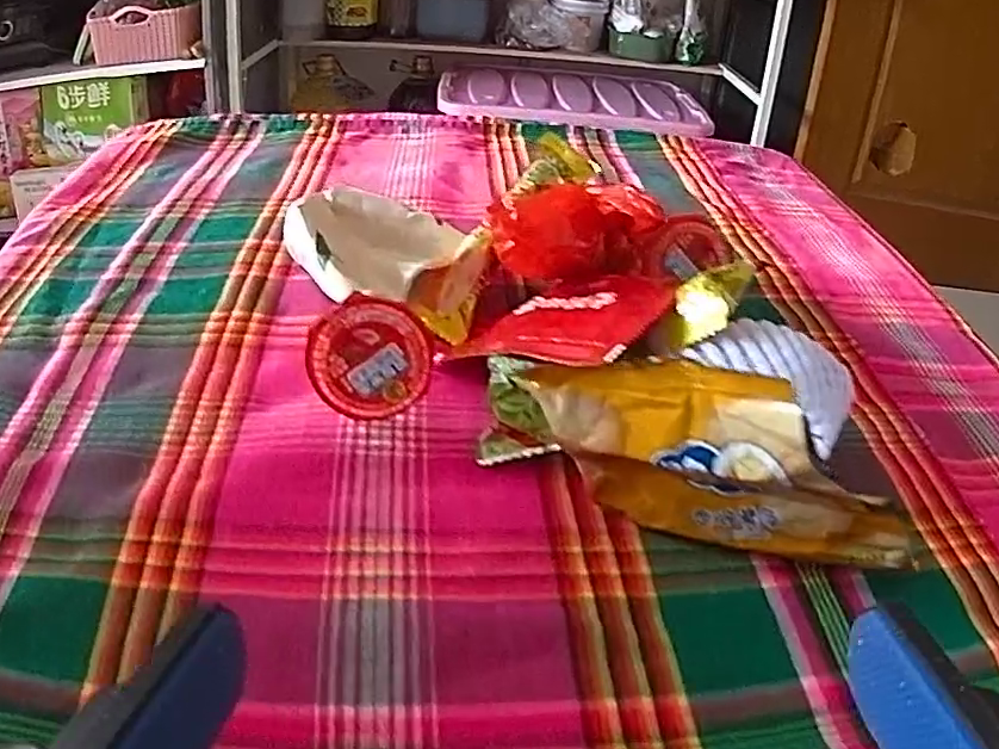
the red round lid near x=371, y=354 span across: 4.6cm
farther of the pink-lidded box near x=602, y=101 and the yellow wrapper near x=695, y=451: the pink-lidded box
